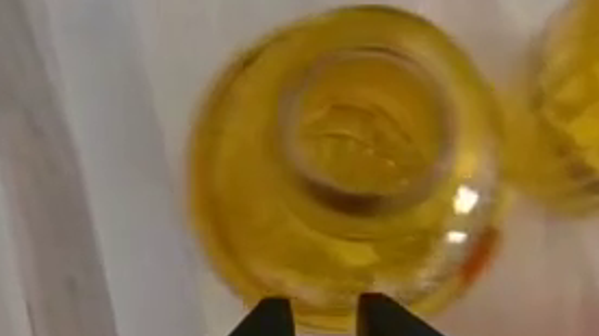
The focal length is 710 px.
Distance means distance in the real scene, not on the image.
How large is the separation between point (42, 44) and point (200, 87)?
19.7 centimetres

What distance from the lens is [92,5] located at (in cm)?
39.4

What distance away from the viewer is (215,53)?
0.769ft

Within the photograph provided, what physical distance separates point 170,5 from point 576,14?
12.7 centimetres

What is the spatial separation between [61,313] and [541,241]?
9.70 inches

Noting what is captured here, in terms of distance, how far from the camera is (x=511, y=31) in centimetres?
23.6

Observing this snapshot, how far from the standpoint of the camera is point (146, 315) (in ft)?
1.174

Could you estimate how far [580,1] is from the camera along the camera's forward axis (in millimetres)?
180

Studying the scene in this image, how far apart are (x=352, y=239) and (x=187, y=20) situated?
0.131 metres

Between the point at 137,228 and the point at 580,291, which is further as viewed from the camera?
the point at 137,228

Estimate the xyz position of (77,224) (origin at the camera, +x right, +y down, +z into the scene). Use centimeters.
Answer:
(-11.9, 3.0, 36.7)

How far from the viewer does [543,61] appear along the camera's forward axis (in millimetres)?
199

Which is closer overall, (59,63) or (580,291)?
(580,291)

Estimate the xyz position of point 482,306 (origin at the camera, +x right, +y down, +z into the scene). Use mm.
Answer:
(56, 43, 217)

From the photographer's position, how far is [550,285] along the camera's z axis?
0.718ft

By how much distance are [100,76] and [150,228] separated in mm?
90

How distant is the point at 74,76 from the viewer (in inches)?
15.15

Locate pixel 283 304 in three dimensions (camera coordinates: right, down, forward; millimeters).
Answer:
(-2, 20, 101)

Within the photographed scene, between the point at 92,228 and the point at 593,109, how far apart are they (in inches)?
10.58

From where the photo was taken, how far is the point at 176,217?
36.9 cm
